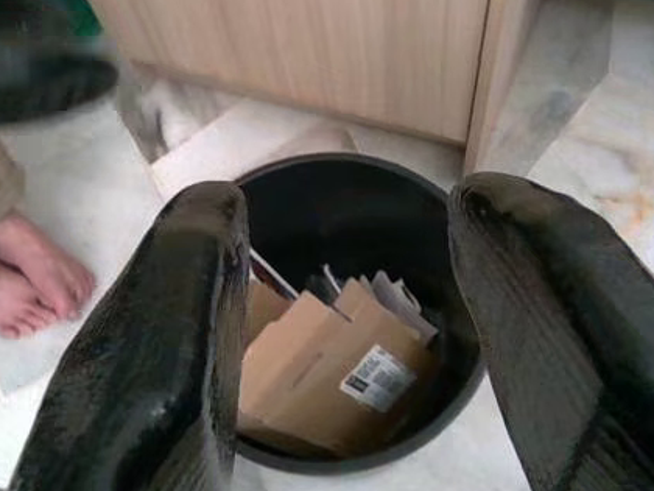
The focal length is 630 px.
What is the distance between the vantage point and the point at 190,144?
3.262 feet

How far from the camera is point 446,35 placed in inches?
26.86

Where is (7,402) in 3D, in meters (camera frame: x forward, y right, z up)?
(0.827, -0.431, -0.211)

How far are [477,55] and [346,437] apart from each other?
42.1 cm

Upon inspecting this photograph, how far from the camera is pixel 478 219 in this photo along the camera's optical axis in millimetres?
85

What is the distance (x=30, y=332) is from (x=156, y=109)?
16.39 inches

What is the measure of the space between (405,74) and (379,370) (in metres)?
0.376

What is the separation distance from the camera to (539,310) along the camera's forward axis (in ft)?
0.232

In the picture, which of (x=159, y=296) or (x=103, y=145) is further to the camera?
(x=103, y=145)

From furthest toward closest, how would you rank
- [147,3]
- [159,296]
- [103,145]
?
[103,145] → [147,3] → [159,296]

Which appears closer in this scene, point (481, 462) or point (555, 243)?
point (555, 243)

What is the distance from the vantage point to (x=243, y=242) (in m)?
0.081

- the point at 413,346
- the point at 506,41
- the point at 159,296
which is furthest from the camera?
the point at 506,41

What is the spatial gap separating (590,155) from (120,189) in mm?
694

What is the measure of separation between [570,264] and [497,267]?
1.3 centimetres

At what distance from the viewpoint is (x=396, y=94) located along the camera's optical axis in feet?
2.643

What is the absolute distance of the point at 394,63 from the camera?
75.4cm

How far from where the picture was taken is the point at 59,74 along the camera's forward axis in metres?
0.197

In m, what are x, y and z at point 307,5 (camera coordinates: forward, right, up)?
(0.725, -0.026, 0.278)

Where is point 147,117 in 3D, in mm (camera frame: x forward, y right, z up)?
(1038, -305, 215)

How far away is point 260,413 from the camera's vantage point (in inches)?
19.73

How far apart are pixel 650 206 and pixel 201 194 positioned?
88.1 cm

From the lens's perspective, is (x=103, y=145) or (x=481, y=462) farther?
(x=103, y=145)
